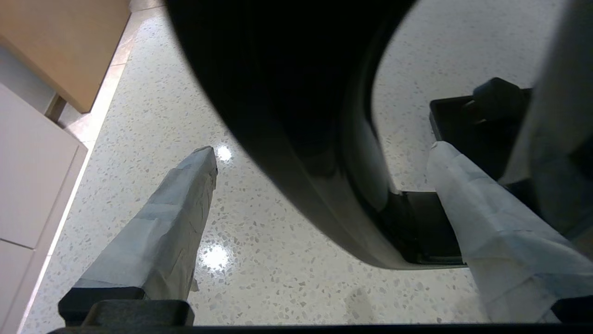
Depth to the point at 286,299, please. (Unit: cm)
20.5 centimeters.
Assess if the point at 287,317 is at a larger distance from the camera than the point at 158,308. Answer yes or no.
Yes.
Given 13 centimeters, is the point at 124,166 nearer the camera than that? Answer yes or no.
No.
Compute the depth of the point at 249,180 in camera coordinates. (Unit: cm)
26.0 centimeters.
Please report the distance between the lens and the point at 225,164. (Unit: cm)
27.2 centimeters.
